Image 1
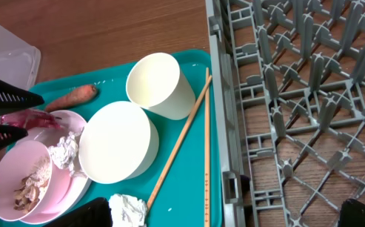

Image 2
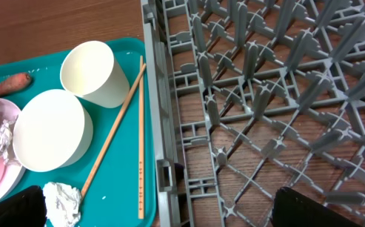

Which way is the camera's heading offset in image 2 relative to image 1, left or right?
right
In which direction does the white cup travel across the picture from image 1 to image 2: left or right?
left
